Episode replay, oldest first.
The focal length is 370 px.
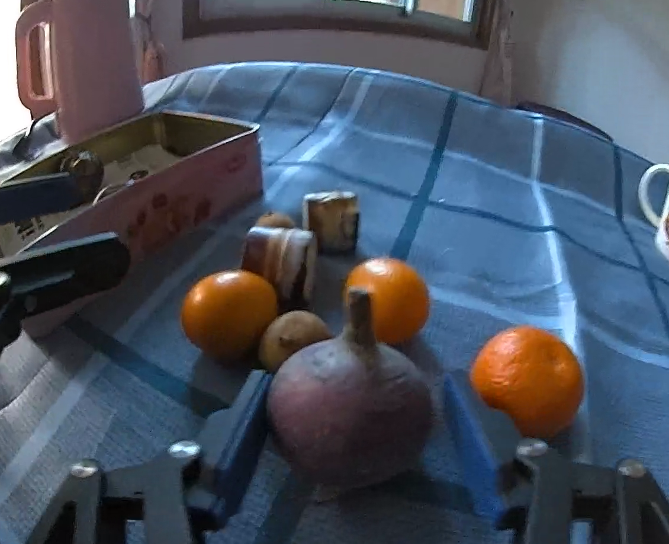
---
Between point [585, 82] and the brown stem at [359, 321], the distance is 2572 mm.
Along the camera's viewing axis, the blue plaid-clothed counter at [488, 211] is 261 mm out.
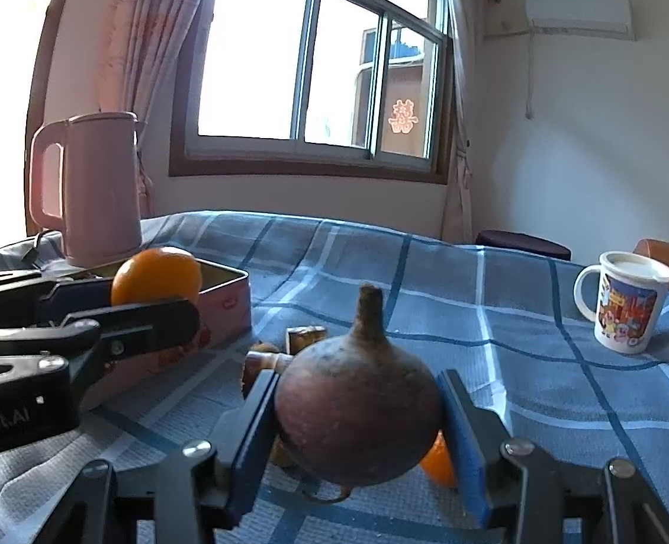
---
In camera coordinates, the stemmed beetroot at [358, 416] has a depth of 85 mm.
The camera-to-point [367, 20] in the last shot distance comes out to 1701 mm.
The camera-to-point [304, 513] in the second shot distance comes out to 141 mm.
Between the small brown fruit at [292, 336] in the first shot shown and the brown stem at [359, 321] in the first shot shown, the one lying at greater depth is the small brown fruit.
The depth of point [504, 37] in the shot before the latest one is 1772 mm.
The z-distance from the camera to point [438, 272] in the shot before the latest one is 200 mm.
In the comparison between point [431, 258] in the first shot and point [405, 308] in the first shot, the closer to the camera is point [405, 308] in the first shot.
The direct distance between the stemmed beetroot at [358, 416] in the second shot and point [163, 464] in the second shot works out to 49 mm.
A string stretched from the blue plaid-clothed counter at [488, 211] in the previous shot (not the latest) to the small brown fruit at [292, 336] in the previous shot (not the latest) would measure 200 mm.
